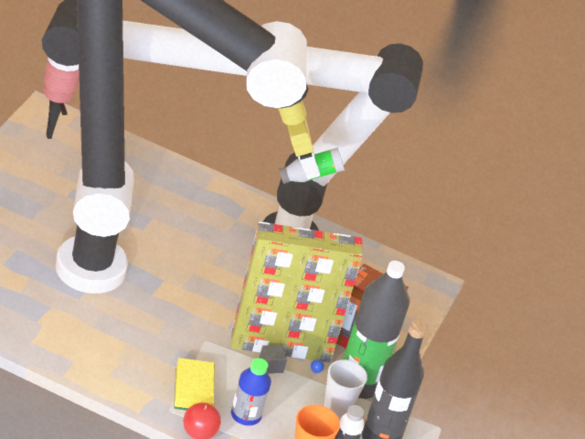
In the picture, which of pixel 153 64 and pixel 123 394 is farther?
pixel 153 64

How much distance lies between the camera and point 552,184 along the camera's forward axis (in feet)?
18.24

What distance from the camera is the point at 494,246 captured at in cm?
531.3

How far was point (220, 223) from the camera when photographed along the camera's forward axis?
13.704ft

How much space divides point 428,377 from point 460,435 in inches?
7.56

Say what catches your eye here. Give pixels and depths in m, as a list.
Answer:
- sponge (194, 383): 3.780 m
- bottle (323, 165): 3.788 m

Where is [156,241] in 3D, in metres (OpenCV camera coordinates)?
(-0.276, 0.046, 4.096)

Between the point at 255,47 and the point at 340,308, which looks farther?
the point at 340,308

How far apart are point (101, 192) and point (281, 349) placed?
461mm

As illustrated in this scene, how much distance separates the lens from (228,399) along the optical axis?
3.81 m

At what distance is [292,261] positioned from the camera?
3758 millimetres

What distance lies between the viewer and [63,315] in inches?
153.09

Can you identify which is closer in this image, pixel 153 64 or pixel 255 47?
pixel 255 47

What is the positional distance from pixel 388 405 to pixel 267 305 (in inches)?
12.44

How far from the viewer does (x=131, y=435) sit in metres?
4.57

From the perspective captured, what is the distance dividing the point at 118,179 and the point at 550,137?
2191mm

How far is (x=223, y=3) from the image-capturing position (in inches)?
140.10

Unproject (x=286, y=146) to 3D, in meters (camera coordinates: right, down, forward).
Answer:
(-0.016, -0.197, 5.450)
